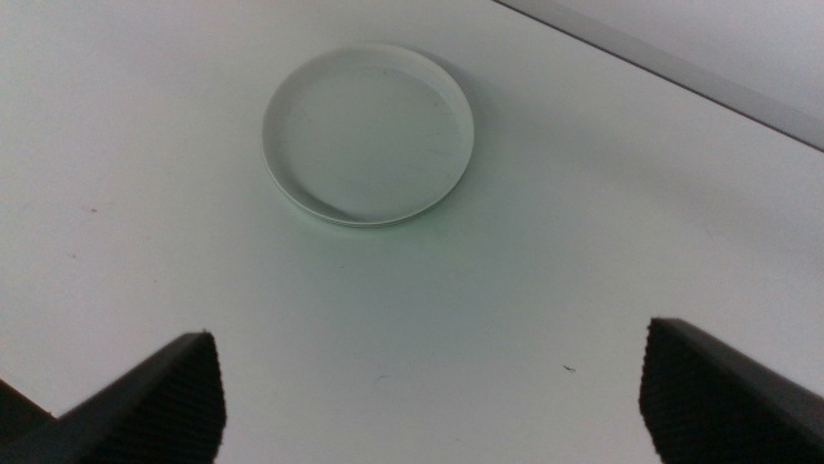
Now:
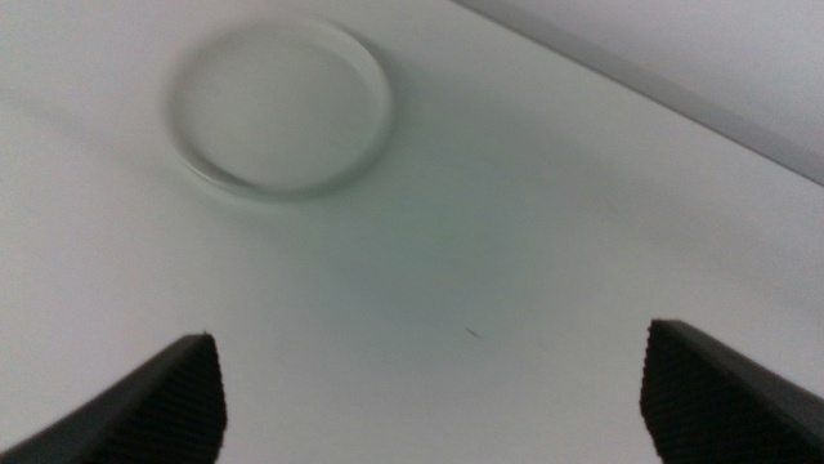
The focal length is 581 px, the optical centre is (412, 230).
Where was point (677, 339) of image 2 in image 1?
on the gripper
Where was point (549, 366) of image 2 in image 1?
hidden
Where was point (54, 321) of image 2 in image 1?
hidden
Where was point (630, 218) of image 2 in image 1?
[744, 273]
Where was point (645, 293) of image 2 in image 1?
[763, 352]
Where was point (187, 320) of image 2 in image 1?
[307, 369]
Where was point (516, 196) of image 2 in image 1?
[621, 250]
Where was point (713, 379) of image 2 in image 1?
on the gripper
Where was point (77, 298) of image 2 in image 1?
hidden
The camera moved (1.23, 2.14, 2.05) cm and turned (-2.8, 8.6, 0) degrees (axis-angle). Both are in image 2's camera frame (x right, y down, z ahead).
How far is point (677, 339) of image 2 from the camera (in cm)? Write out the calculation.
Match in image 1: it moves with the camera, so can't triangulate
Depth by eye ≈ 10.4 cm
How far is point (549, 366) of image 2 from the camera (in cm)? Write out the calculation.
Match in image 1: hidden, so can't triangulate
Depth by eye ≈ 44.9 cm
